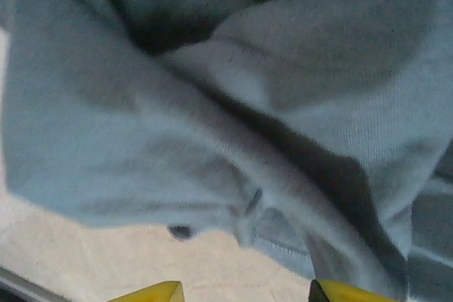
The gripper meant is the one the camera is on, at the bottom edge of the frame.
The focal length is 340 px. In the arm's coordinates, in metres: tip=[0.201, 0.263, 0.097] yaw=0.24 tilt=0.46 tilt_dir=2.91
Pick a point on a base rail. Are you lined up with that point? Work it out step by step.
Base rail: pixel (24, 285)
Going straight down, the gripper lands at: (293, 231)
Offset right in the image ≈ -0.257 m
Offset up in the image ≈ -0.117 m
Image right, in the arm's axes = (cos(yaw), sin(yaw)) = (cos(0.24), sin(0.24)) = (0.971, 0.238)
Image up, in the arm's axes = (-sin(yaw), cos(yaw)) = (-0.238, 0.971)
Move = offset right * image right + offset up * image up = -0.257 * (0.971, 0.238) + (-0.117) * (-0.238, 0.971) = (-0.222, -0.175) m
New position = tip + move = (0.201, 0.263) + (-0.222, -0.175) = (-0.021, 0.088) m
Distance to move = sqrt((-0.222)^2 + (-0.175)^2) = 0.283 m
Lined up (within 0.02 m)? 0.283 >= 0.02, so no
